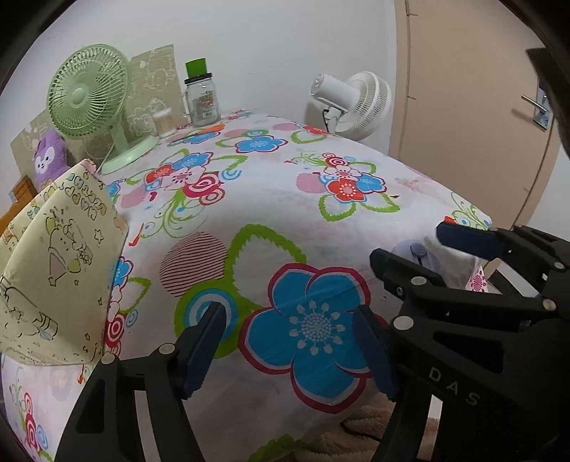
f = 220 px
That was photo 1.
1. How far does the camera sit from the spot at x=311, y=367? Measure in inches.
Somewhere near 4.0 in.
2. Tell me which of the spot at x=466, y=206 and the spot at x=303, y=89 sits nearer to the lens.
The spot at x=466, y=206 is nearer the lens.
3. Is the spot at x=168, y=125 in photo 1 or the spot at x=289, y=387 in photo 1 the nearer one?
The spot at x=289, y=387 in photo 1 is in front.
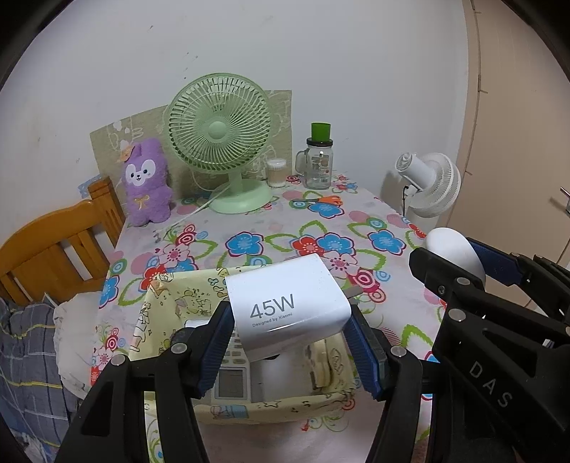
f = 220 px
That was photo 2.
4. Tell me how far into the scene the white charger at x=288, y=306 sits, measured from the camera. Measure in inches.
Approximately 3.9 in.
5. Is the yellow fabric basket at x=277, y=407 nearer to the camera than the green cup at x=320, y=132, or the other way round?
That would be the yellow fabric basket.
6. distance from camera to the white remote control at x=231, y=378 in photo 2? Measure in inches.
7.6 in from the camera.
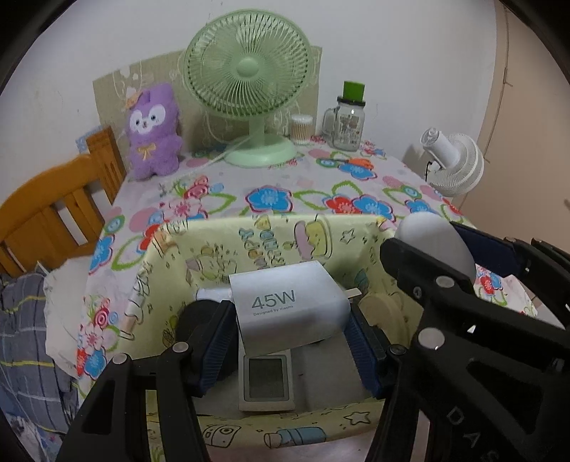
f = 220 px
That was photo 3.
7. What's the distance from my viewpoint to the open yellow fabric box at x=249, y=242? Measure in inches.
Somewhere near 6.9 in.
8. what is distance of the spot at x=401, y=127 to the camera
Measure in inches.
It's 25.7 in away.
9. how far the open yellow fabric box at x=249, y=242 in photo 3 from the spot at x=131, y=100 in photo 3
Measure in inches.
About 18.8 in apart.
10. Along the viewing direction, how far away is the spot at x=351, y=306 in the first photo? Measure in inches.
Depth: 4.9 in.
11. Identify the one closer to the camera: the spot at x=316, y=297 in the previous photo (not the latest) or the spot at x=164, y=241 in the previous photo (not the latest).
I'd say the spot at x=316, y=297 in the previous photo (not the latest).
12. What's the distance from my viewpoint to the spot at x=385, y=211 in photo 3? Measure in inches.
Roughly 13.3 in.
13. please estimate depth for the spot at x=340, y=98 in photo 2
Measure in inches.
The spot at x=340, y=98 in photo 2 sits about 24.3 in away.
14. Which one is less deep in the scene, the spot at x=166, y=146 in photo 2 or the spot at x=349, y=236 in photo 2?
It looks like the spot at x=349, y=236 in photo 2 is nearer.
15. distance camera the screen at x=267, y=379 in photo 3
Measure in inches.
It's roughly 5.9 in from the lens.
